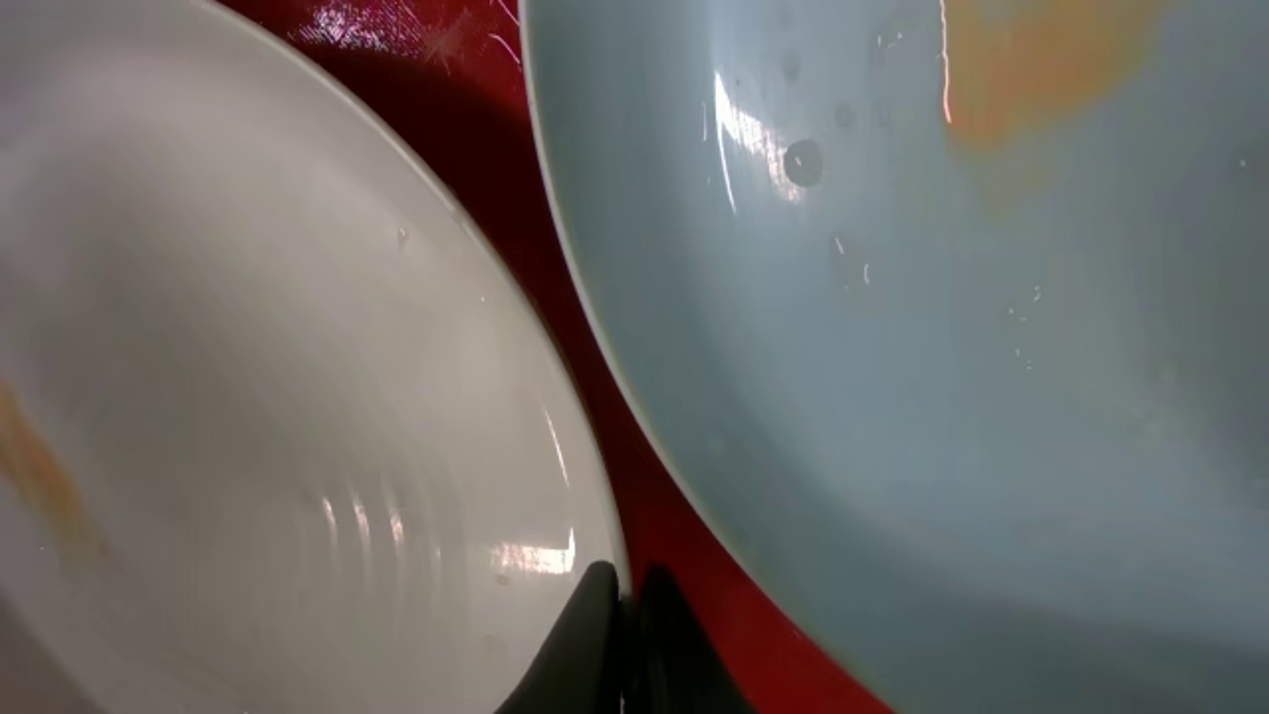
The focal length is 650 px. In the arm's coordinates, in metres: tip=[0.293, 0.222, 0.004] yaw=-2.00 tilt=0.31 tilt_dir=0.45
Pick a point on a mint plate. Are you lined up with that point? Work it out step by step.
Mint plate: pixel (952, 377)
Spot straight below the gripper: (639, 562)
Gap right in the image ≈ 0.041 m
Gap up in the image ≈ 0.035 m
Image right, in the arm's axes = (cos(yaw), sin(yaw)) = (cos(-2.00), sin(-2.00)) = (-0.416, -0.909)
Image up, in the arm's axes = (-sin(yaw), cos(yaw)) = (0.909, -0.416)
Move = gap right × image right + gap up × image up = 0.041 × (-0.416, -0.909) + 0.035 × (0.909, -0.416) = (0.015, -0.052) m
Goal = tip + move = (0.293, 0.222) + (0.015, -0.052) = (0.308, 0.170) m
Distance to move = √(0.015² + (-0.052)²) = 0.054 m
Lined up (within 0.02 m)? 0.054 ≥ 0.02, so no
